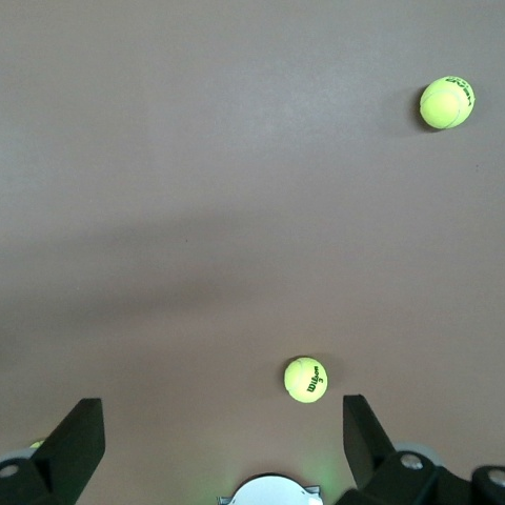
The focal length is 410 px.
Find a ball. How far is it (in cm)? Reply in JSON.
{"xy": [448, 99], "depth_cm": 52.7}
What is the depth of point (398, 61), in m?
0.56
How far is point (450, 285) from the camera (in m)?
0.65
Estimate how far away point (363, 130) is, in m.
0.58
